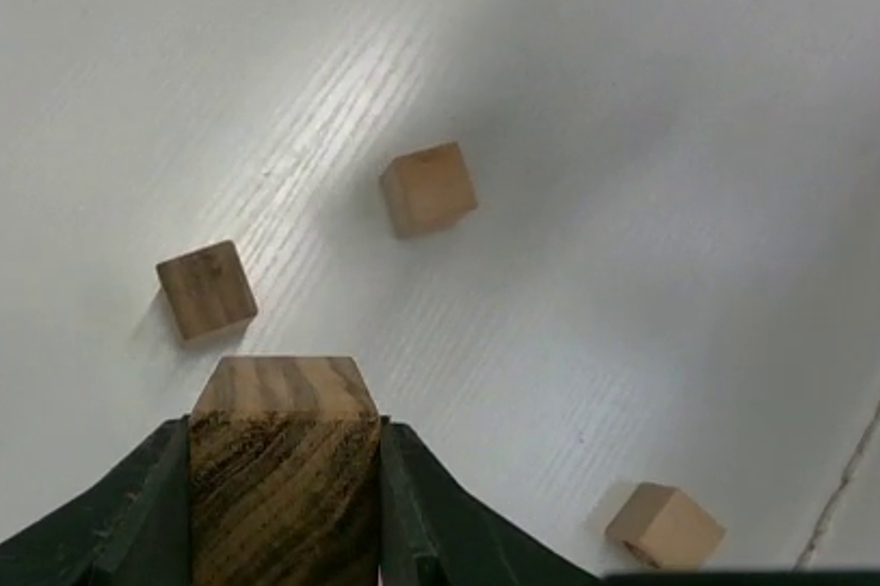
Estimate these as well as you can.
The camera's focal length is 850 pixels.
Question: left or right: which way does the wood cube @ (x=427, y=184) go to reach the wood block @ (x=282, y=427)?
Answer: left

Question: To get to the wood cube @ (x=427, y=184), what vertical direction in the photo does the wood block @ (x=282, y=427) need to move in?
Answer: up

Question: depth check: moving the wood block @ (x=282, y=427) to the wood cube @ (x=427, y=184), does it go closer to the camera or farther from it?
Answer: farther

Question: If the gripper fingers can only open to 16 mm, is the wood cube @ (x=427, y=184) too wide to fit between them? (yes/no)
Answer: yes

